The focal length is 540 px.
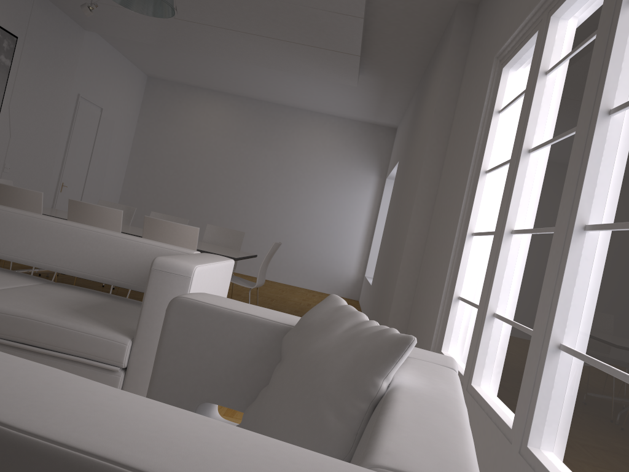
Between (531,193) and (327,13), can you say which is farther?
(327,13)

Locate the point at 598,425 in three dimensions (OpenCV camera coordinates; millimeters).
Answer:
(787, 556, 1508)

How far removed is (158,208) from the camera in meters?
11.0

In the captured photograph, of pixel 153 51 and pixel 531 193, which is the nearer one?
pixel 531 193

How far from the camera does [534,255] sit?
2.29 metres

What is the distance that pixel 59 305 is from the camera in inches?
94.3

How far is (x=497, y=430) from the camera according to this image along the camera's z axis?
214 cm

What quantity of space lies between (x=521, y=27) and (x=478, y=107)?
0.91 meters

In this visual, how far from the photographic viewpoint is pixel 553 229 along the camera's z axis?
7.01 feet

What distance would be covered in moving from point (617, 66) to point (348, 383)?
1537mm

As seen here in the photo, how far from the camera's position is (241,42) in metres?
7.13

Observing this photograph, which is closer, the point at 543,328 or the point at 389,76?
the point at 543,328

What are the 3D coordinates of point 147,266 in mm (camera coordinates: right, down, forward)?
(-857, 215, 2800)

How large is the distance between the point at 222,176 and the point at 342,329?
1004 centimetres

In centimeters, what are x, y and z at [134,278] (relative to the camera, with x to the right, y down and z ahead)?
(-92, 27, 279)

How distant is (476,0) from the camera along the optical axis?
197 inches

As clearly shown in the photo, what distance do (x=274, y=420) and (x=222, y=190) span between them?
10104 mm

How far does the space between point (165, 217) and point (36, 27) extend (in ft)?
10.1

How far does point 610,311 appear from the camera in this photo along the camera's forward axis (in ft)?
5.18

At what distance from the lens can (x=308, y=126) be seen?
1093 cm

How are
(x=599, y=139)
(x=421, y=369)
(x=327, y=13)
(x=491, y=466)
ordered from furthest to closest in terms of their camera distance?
(x=327, y=13) > (x=491, y=466) > (x=599, y=139) > (x=421, y=369)

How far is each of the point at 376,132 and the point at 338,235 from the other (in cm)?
219

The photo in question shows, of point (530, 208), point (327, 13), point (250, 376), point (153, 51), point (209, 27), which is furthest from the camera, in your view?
point (153, 51)
